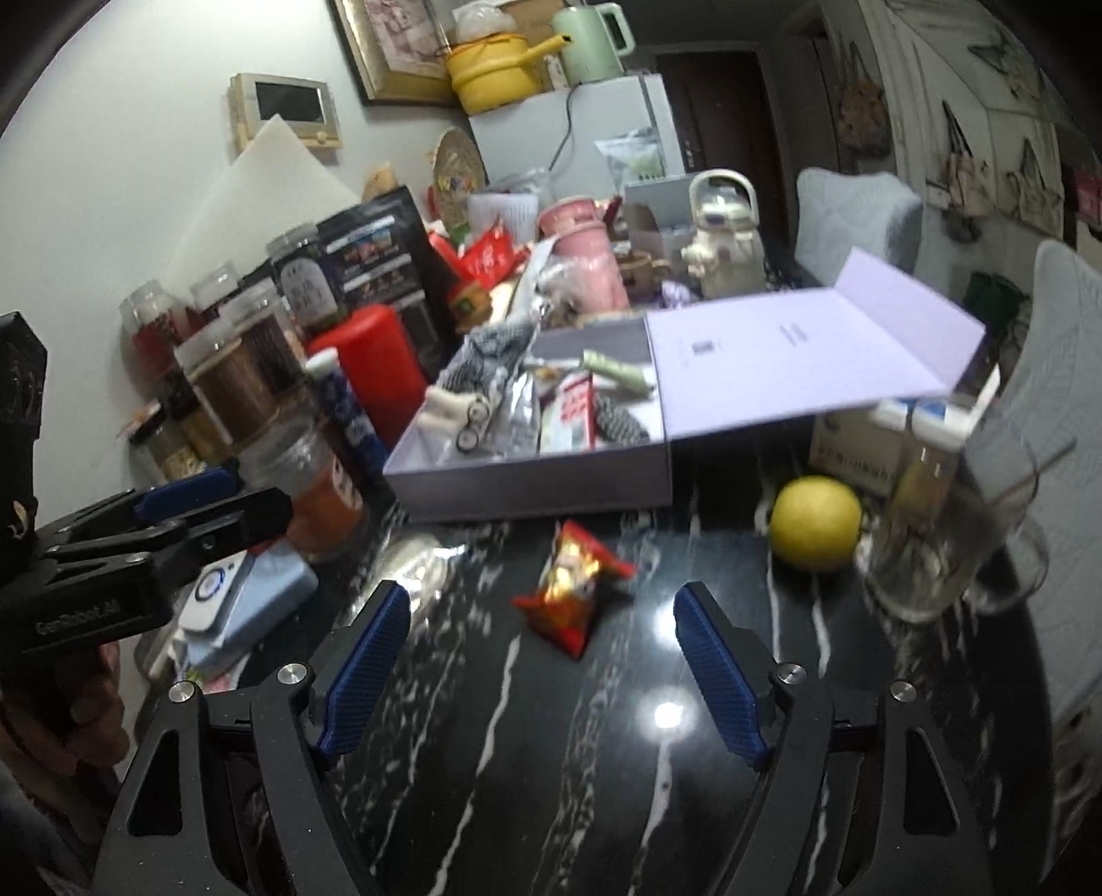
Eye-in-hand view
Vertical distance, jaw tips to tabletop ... 12.1 centimetres
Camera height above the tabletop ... 22.9 centimetres
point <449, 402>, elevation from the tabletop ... 6.6 centimetres
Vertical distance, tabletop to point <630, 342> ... 3.3 centimetres
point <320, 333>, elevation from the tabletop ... 15.8 centimetres
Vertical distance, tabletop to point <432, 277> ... 14.9 centimetres
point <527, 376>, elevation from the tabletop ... 5.4 centimetres
